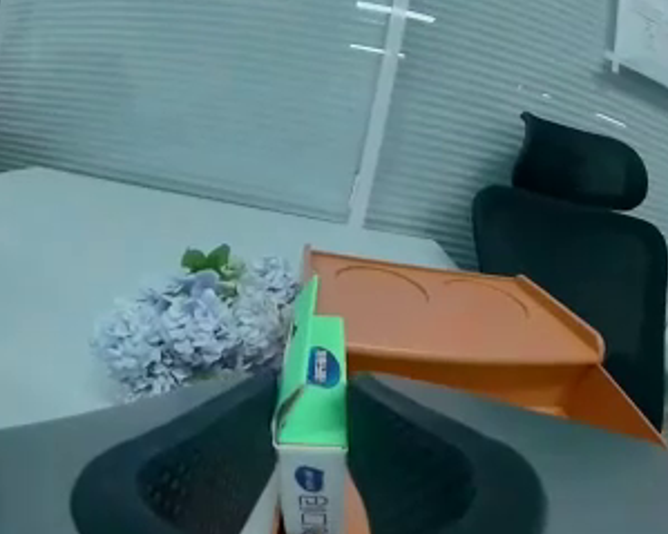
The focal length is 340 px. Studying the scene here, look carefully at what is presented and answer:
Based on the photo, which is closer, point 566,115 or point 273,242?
point 273,242

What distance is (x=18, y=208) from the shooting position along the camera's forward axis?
0.456 metres

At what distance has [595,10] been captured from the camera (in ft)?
1.902

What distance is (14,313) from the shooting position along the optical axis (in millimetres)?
268

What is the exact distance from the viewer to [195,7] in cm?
58.1

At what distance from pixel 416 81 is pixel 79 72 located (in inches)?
33.34

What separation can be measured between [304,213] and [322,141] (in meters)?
0.174

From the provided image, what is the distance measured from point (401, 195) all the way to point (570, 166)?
1.235 feet

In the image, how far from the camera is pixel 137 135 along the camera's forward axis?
0.699 metres

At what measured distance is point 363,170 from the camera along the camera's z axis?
732mm

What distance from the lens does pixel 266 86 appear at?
2.174 ft

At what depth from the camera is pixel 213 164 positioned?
73.4cm

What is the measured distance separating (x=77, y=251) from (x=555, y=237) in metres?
0.805

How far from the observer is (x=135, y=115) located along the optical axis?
0.679 m

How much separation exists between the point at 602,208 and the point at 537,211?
22.0 cm

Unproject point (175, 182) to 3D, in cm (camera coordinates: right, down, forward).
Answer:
(-38.9, -20.0, 75.1)

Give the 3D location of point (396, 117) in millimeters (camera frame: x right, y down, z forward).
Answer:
(145, -329, 697)

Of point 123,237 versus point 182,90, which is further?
point 182,90

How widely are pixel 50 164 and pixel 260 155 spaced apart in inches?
24.24

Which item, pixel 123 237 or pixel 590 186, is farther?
pixel 590 186

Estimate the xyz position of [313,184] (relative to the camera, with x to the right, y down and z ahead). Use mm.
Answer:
(-45, -189, 757)
